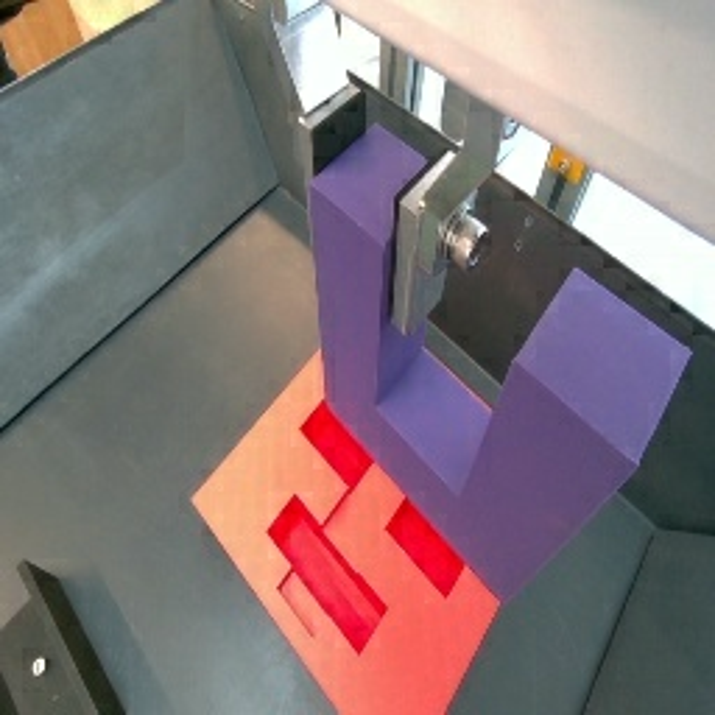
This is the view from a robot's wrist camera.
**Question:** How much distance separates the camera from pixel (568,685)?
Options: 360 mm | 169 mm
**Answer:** 360 mm

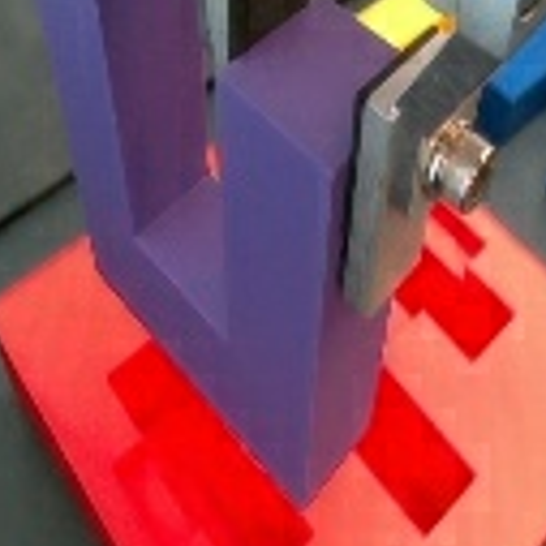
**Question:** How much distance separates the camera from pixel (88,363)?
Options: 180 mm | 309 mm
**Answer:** 309 mm

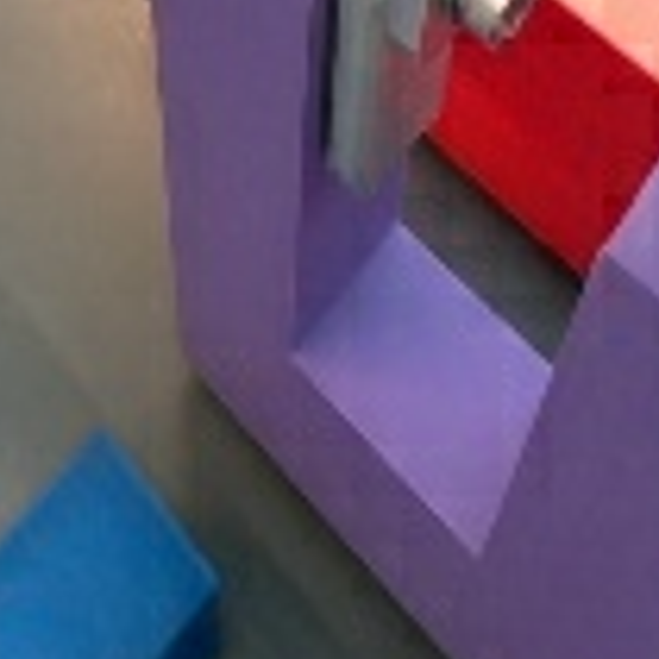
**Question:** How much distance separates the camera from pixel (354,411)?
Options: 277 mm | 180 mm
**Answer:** 180 mm

